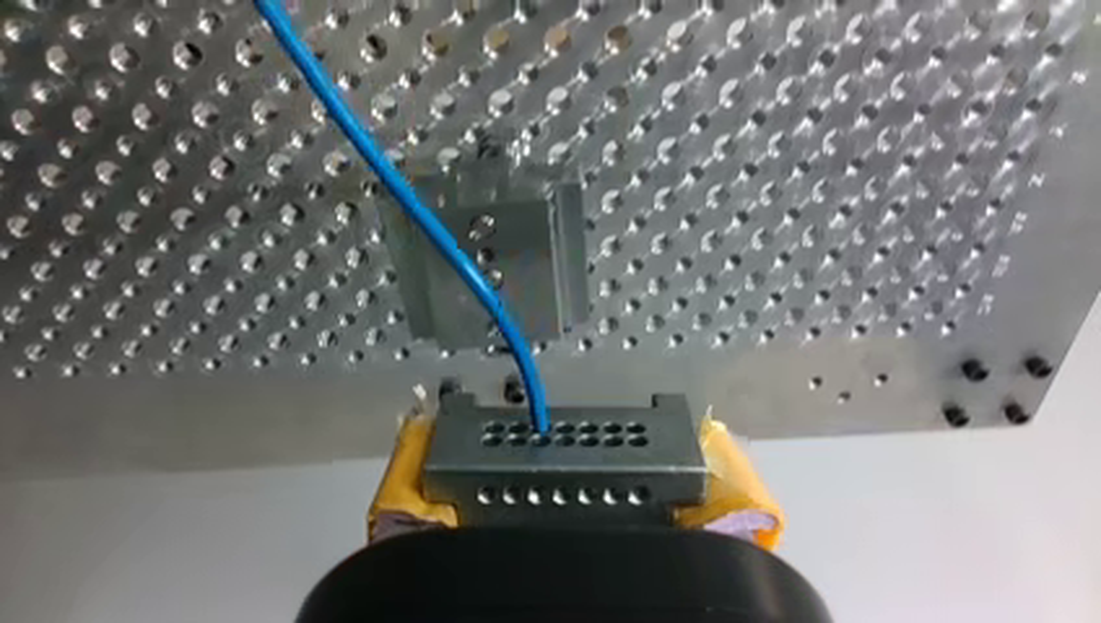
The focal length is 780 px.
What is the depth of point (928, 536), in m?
0.429
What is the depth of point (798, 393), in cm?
37.0
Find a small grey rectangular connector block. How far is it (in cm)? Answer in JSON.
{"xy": [601, 473], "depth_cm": 11.3}
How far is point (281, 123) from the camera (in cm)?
27.2
